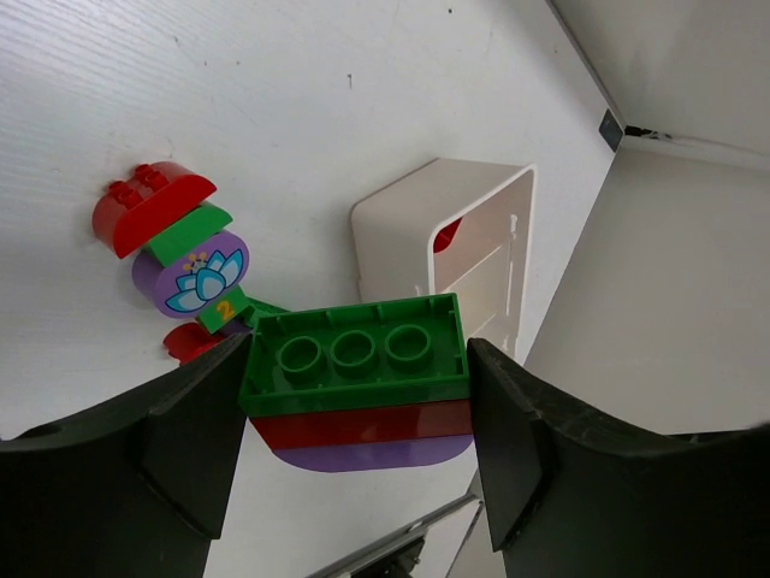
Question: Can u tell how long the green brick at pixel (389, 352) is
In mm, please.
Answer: About 62 mm.

